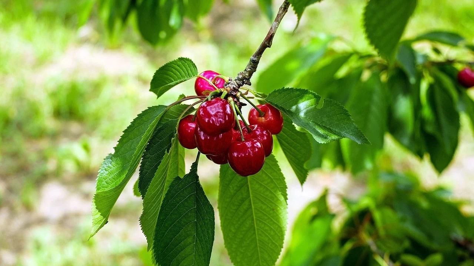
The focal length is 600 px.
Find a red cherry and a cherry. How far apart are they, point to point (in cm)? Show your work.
Red cherry: at (246, 156), depth: about 36.4 cm
Cherry: at (216, 116), depth: about 35.2 cm
Difference across the image: about 3.0 cm
Depth difference = 36.4 - 35.2 = 1.2 cm
Distance = sqrt(difference across the image^2 + depth difference^2) = sqrt(3.0^2 + 1.2^2) = 3.2 cm
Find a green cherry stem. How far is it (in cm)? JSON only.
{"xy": [237, 120], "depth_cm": 38.7}
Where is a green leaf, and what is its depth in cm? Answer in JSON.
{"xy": [122, 164], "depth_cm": 36.2}
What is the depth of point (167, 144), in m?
0.380
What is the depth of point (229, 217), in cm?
42.0
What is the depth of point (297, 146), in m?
0.414
